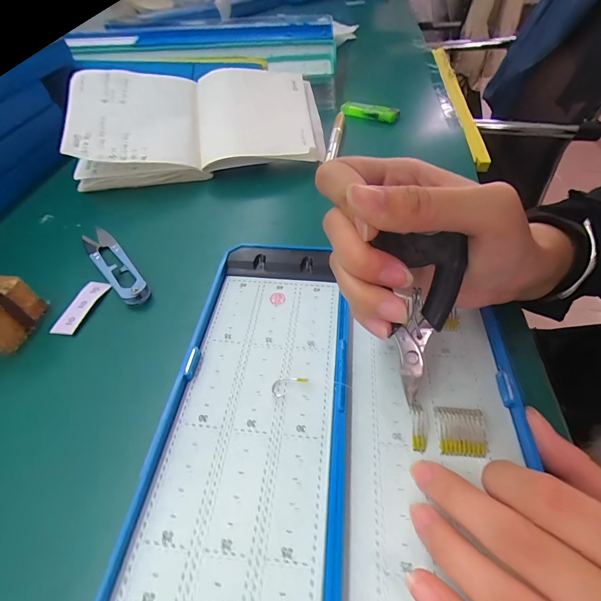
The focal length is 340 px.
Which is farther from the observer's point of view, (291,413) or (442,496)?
(291,413)

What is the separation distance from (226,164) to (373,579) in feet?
1.070

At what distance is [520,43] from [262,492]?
3.598 feet

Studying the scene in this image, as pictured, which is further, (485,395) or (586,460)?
(485,395)

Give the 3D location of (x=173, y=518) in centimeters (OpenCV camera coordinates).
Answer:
(-5.5, 9.5, 14.7)

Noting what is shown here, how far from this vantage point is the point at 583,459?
142 mm

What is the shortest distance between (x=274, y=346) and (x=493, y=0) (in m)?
1.605

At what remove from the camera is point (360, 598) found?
128mm

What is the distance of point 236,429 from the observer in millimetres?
172

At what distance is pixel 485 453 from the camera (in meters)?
0.157

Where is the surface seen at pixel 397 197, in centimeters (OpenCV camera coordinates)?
(3.8, -4.1, 13.3)

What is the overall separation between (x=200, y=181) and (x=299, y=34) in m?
0.350

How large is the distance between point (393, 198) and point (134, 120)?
0.318 m

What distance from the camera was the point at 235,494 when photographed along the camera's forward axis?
0.500ft

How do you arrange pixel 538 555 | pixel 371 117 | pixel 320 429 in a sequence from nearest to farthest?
pixel 538 555
pixel 320 429
pixel 371 117

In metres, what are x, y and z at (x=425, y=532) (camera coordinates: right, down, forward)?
(0.048, 0.089, 0.129)

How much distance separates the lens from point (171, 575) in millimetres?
135

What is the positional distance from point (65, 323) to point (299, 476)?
18.1 cm

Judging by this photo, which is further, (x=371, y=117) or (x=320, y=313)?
(x=371, y=117)

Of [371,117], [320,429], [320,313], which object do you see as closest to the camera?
[320,429]

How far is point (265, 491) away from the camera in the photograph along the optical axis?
153mm

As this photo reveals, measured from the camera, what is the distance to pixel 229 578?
0.438 feet

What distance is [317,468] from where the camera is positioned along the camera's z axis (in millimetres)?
158
